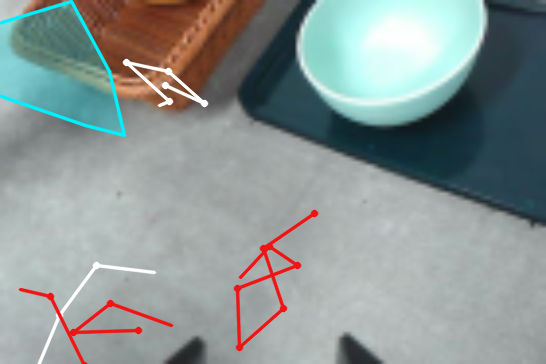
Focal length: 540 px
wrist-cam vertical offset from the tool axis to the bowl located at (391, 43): up by 5.0 centimeters
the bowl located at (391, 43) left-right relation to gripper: right
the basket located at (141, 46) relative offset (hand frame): left by 11.8 centimeters, then up by 4.3 centimeters, then forward by 42.4 centimeters
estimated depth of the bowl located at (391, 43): 40.3 centimeters
